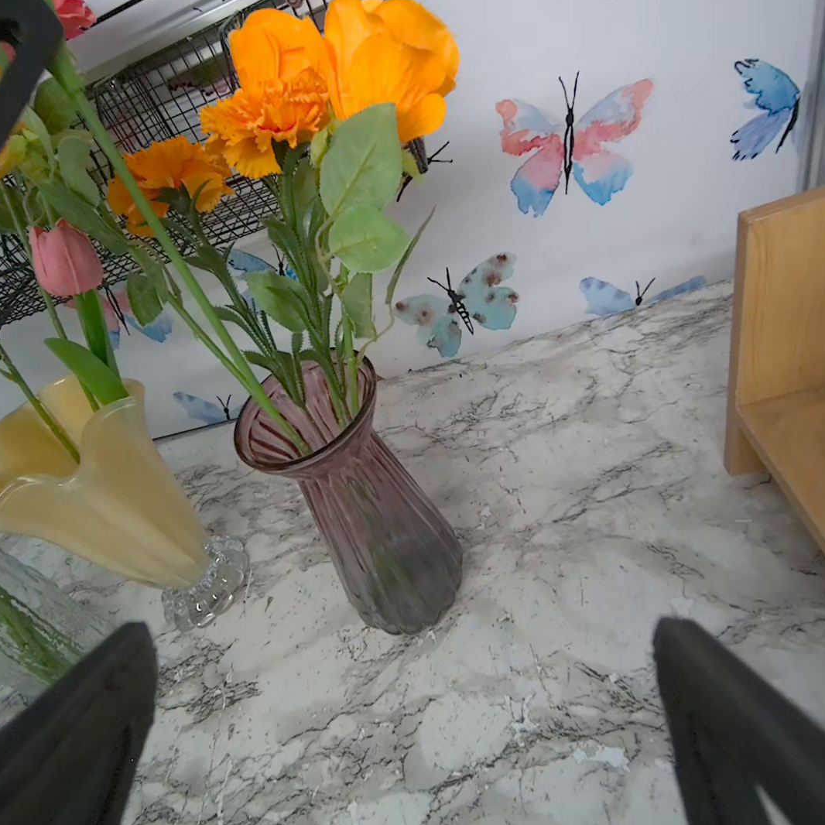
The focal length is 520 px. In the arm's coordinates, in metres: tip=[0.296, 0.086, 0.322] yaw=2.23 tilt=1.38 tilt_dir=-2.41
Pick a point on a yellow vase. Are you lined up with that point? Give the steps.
Yellow vase: at (107, 506)
Going straight down, the gripper lands: below the picture
Error right in the picture ≈ -0.271 m
Error up in the picture ≈ 0.191 m
Picture right, in the arm's axes = (cos(yaw), sin(yaw)) = (cos(2.23), sin(2.23)) = (-0.612, 0.790)
Picture up, in the arm's axes = (-sin(yaw), cos(yaw)) = (-0.790, -0.612)
Move = error right × picture right + error up × picture up = -0.271 × (-0.612, 0.790) + 0.191 × (-0.790, -0.612) = (0.015, -0.331) m
Target = tip + move = (0.296, 0.086) + (0.015, -0.331) = (0.311, -0.245) m
Distance to move = √(0.015² + (-0.331)²) = 0.331 m
Lined up (within 0.02 m)? 0.331 ≥ 0.02, so no
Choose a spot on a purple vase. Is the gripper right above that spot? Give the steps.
Purple vase: at (385, 532)
Going straight down, the gripper lands: below the picture
Error right in the picture ≈ -0.080 m
Error up in the picture ≈ 0.176 m
Picture right, in the arm's axes = (cos(yaw), sin(yaw)) = (cos(2.23), sin(2.23)) = (-0.612, 0.790)
Picture up, in the arm's axes = (-sin(yaw), cos(yaw)) = (-0.790, -0.612)
Move = error right × picture right + error up × picture up = -0.080 × (-0.612, 0.790) + 0.176 × (-0.790, -0.612) = (-0.090, -0.171) m
Target = tip + move = (0.296, 0.086) + (-0.090, -0.171) = (0.206, -0.085) m
Distance to move = √((-0.090)² + (-0.171)²) = 0.193 m
Lined up (within 0.02 m)? 0.193 ≥ 0.02, so no
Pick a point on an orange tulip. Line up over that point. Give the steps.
Orange tulip: at (396, 55)
Going straight down, the gripper lands: below the picture
Error right in the picture ≈ 0.017 m
Error up in the picture ≈ 0.226 m
Picture right, in the arm's axes = (cos(yaw), sin(yaw)) = (cos(2.23), sin(2.23)) = (-0.612, 0.790)
Picture up, in the arm's axes = (-sin(yaw), cos(yaw)) = (-0.790, -0.612)
Move = error right × picture right + error up × picture up = 0.017 × (-0.612, 0.790) + 0.226 × (-0.790, -0.612) = (-0.189, -0.125) m
Target = tip + move = (0.296, 0.086) + (-0.189, -0.125) = (0.107, -0.039) m
Distance to move = √((-0.189)² + (-0.125)²) = 0.227 m
Lined up to begin with (within 0.02 m)? 0.227 ≥ 0.02, so no
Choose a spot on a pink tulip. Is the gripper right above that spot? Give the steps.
Pink tulip: at (66, 261)
Going straight down, the gripper lands: below the picture
Error right in the picture ≈ -0.215 m
Error up in the picture ≈ 0.245 m
Picture right, in the arm's axes = (cos(yaw), sin(yaw)) = (cos(2.23), sin(2.23)) = (-0.612, 0.790)
Picture up, in the arm's axes = (-sin(yaw), cos(yaw)) = (-0.790, -0.612)
Move = error right × picture right + error up × picture up = -0.215 × (-0.612, 0.790) + 0.245 × (-0.790, -0.612) = (-0.062, -0.320) m
Target = tip + move = (0.296, 0.086) + (-0.062, -0.320) = (0.234, -0.234) m
Distance to move = √((-0.062)² + (-0.320)²) = 0.326 m
Lined up (within 0.02 m)? 0.326 ≥ 0.02, so no
